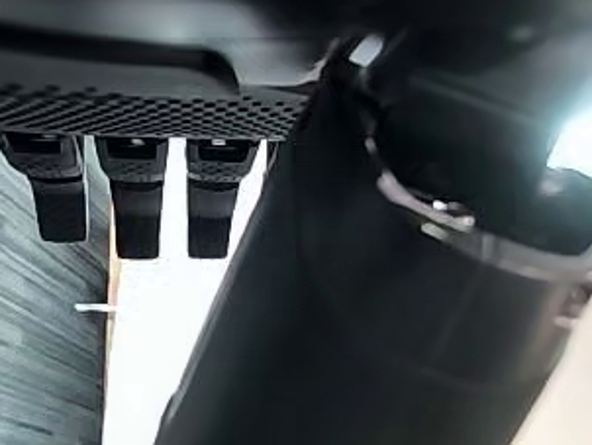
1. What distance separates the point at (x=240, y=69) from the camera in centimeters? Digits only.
6.2
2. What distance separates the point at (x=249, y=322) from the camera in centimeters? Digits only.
6.4
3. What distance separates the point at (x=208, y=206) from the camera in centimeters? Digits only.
17.5
